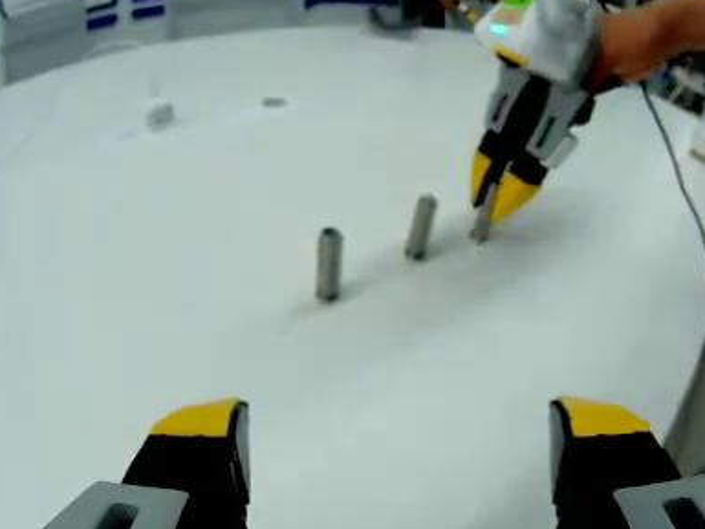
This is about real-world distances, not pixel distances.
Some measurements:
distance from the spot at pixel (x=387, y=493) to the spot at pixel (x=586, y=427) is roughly 12.9 centimetres
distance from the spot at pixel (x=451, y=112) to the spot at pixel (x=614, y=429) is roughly 56.7 centimetres
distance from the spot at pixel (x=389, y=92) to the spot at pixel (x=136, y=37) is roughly 178.3 centimetres
